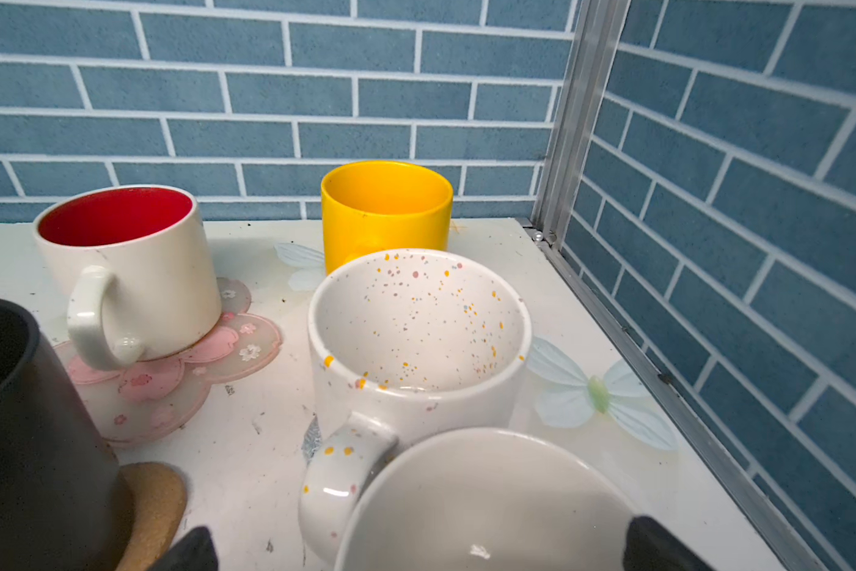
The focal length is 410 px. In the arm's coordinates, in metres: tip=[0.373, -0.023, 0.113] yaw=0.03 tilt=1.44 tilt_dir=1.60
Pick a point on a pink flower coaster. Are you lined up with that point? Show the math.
Pink flower coaster: pixel (155, 392)
Where the gripper would land if it went straight down: below the image
Offset right in the image ≈ -0.154 m
Offset up in the image ≈ 0.129 m
Image right, in the arm's axes = (cos(yaw), sin(yaw)) = (cos(0.03), sin(0.03)) = (1.000, 0.030)
Image up, in the arm's axes = (-sin(yaw), cos(yaw)) = (-0.030, 1.000)
Move = offset right * image right + offset up * image up = -0.154 * (1.000, 0.030) + 0.129 * (-0.030, 1.000) = (-0.158, 0.124) m
New position = tip + move = (0.373, -0.023) + (-0.158, 0.124) = (0.215, 0.101) m
Distance to move = sqrt((-0.158)^2 + 0.124^2) = 0.201 m
Lined up (within 0.02 m)? 0.201 >= 0.02, so no
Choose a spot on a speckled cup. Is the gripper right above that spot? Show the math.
Speckled cup: pixel (418, 330)
Where the gripper would land if it went straight down: below the image
Offset right in the image ≈ 0.005 m
Offset up in the image ≈ 0.128 m
Image right, in the arm's axes = (cos(yaw), sin(yaw)) = (cos(0.03), sin(0.03)) = (1.000, 0.030)
Image up, in the arm's axes = (-sin(yaw), cos(yaw)) = (-0.030, 1.000)
Move = offset right * image right + offset up * image up = 0.005 * (1.000, 0.030) + 0.128 * (-0.030, 1.000) = (0.001, 0.128) m
New position = tip + move = (0.373, -0.023) + (0.001, 0.128) = (0.374, 0.105) m
Distance to move = sqrt(0.001^2 + 0.128^2) = 0.128 m
Lined up (within 0.02 m)? 0.128 >= 0.02, so no
